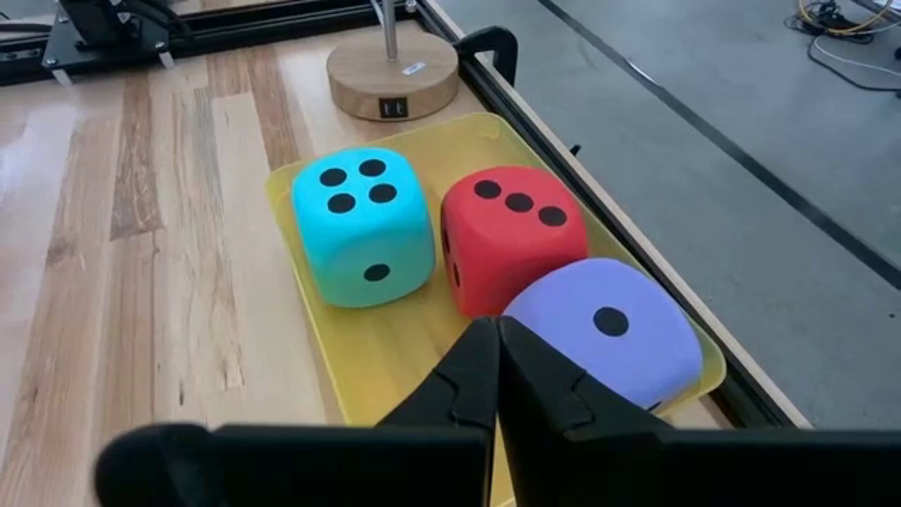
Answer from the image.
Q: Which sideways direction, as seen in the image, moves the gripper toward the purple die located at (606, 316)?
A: right
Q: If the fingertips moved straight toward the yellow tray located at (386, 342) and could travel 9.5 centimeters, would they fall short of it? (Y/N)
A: Y
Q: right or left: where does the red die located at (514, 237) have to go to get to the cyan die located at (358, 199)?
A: left
